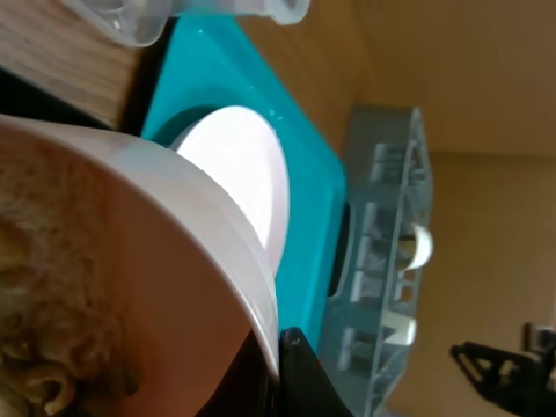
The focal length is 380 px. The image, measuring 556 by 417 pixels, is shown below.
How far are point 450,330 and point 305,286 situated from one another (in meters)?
0.712

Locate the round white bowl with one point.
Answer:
(137, 209)

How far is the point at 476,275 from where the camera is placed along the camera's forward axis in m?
1.020

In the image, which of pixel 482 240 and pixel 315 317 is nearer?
pixel 315 317

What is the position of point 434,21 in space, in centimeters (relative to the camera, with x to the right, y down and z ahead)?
(24.1, -28.7, 57.5)

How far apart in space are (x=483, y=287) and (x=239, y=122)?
0.959 m

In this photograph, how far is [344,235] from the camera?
1.891 ft

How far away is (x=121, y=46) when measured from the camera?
0.214 metres

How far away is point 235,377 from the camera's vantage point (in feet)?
0.216

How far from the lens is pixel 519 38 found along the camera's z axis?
0.577 metres

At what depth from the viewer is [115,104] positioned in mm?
215

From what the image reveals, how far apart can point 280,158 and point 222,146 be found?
3.13 inches

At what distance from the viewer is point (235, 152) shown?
317 mm

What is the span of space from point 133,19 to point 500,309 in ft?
3.575

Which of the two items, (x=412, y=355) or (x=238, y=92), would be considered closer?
(x=238, y=92)

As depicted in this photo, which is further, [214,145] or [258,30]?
[258,30]

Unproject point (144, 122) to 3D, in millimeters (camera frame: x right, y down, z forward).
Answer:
(-81, -53, 229)

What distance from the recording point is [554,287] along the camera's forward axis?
941 mm
